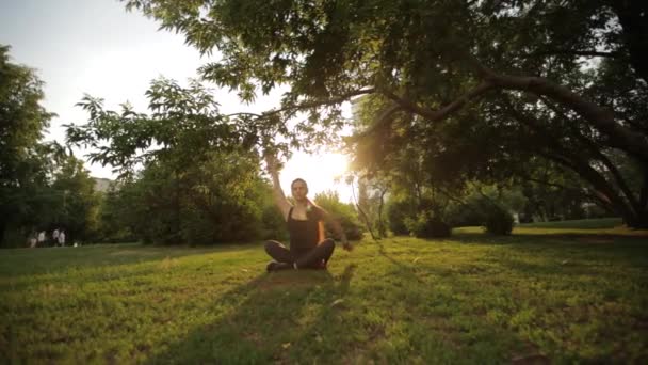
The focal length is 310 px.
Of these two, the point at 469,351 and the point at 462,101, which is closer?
the point at 469,351

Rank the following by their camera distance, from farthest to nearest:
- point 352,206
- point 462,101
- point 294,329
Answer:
1. point 352,206
2. point 462,101
3. point 294,329

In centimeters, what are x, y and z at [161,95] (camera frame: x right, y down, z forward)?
(-314, -168, 602)

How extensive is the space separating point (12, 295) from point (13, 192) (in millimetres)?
31066

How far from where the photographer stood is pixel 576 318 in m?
3.34

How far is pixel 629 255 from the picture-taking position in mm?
7430

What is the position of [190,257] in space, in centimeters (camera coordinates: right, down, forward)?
(-455, 256, 1059)

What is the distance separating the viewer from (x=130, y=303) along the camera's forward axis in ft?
14.9

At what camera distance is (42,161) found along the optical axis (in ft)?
86.6

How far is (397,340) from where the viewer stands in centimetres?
288

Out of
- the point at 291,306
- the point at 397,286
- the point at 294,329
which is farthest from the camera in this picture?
the point at 397,286

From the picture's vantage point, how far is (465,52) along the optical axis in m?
5.33

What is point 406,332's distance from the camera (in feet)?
10.1

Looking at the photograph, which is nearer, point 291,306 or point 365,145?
point 291,306

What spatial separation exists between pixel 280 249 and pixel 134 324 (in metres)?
3.62

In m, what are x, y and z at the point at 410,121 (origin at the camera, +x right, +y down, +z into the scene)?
(3.07, -2.17, 10.99)

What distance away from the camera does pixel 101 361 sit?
8.84ft

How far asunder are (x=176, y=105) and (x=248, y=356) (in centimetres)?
506

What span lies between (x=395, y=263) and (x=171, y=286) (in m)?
4.79

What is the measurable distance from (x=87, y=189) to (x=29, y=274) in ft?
159

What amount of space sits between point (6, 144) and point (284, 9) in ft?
80.3

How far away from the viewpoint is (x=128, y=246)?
2091 cm

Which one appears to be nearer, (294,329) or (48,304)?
(294,329)
